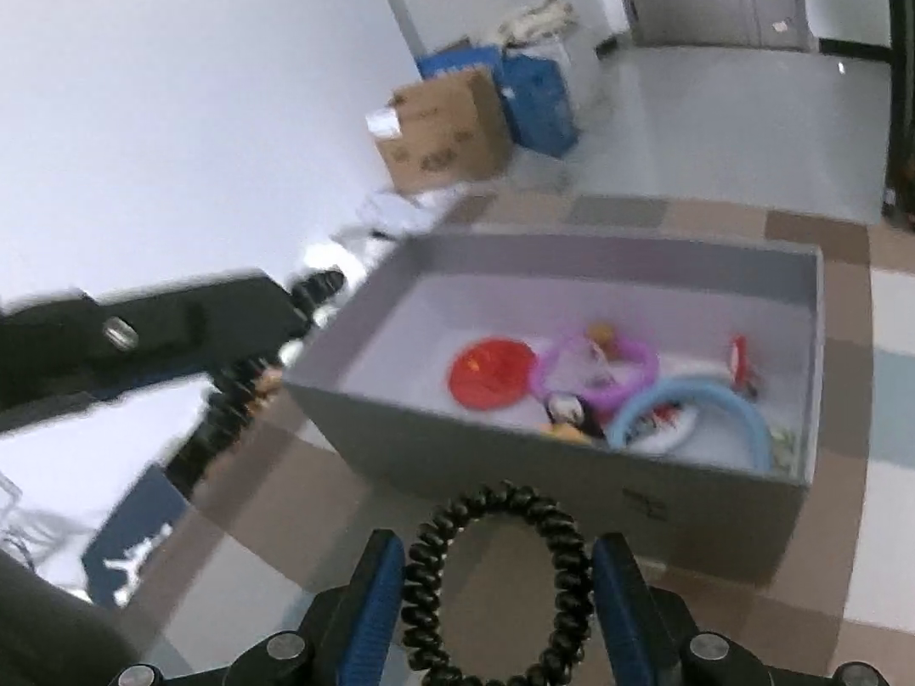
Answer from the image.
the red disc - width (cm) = 3.7
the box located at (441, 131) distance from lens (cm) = 99.8
